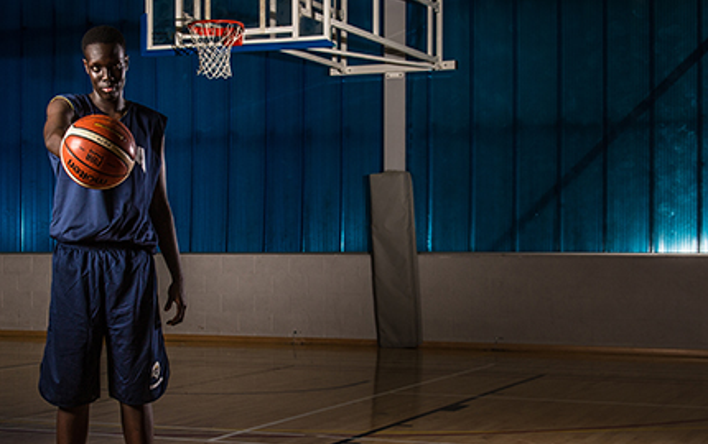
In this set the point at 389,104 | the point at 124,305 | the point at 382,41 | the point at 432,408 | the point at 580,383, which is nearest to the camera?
the point at 124,305

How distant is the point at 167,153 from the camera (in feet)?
48.2

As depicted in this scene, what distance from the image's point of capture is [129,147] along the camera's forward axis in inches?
156

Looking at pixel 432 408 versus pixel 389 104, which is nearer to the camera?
pixel 432 408

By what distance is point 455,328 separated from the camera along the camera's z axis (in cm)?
1327

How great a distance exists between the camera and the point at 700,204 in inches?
498

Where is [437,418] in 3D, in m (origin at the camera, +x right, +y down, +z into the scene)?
(0.55, 1.29, 7.60)

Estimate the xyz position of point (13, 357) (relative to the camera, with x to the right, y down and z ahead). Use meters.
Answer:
(-3.56, 1.42, 11.92)

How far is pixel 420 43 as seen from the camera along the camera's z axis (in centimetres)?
1353

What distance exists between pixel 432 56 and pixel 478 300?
111 inches

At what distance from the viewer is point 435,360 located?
11862 millimetres

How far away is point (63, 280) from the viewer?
400 centimetres

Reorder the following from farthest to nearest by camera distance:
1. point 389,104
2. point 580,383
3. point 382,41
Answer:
point 389,104
point 382,41
point 580,383

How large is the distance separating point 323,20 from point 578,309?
4637 millimetres

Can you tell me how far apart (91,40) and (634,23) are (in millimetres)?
9955

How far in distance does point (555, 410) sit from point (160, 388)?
4.60m

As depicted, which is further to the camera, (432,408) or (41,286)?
(41,286)

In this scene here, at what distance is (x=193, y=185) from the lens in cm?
1453

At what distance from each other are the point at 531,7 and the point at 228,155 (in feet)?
13.5

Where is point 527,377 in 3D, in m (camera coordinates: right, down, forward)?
(1.55, 1.39, 10.34)

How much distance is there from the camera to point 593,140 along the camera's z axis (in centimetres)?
1305

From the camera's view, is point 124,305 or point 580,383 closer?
point 124,305

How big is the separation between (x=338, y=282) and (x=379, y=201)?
45.4 inches
